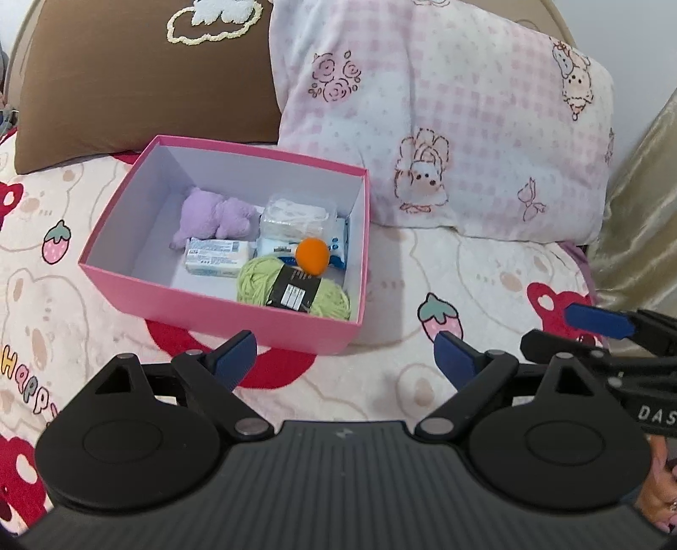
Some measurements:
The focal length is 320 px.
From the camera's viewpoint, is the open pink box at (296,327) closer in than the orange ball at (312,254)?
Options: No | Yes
Yes
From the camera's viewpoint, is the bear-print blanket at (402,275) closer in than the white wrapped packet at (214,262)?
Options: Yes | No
No
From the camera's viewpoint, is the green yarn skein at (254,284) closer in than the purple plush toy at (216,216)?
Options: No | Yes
Yes
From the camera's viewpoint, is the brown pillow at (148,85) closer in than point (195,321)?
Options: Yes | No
No
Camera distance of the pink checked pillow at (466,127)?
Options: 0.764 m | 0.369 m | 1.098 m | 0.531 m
0.369 m
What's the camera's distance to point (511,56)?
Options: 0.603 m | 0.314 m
0.314 m
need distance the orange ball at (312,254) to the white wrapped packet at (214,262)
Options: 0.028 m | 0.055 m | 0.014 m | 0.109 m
0.109 m
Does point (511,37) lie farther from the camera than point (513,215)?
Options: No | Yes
No
